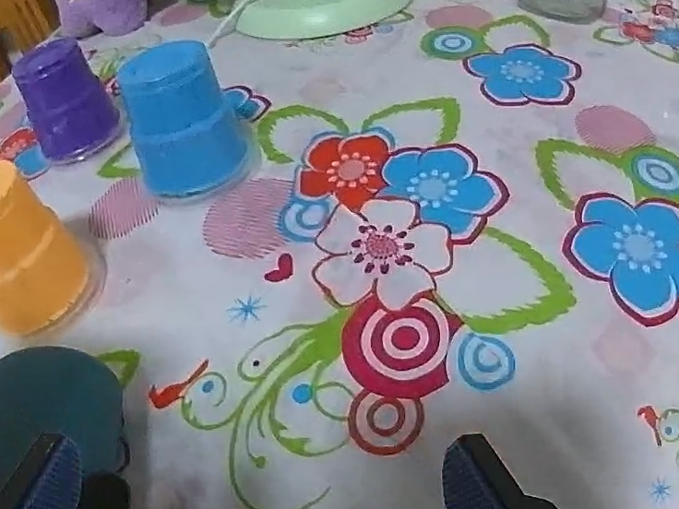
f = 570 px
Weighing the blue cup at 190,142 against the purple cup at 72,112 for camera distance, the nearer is the blue cup.
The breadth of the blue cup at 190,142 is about 5.8 cm.
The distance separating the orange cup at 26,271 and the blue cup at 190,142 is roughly 11.2 cm.
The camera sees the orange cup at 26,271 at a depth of 26.2 cm.
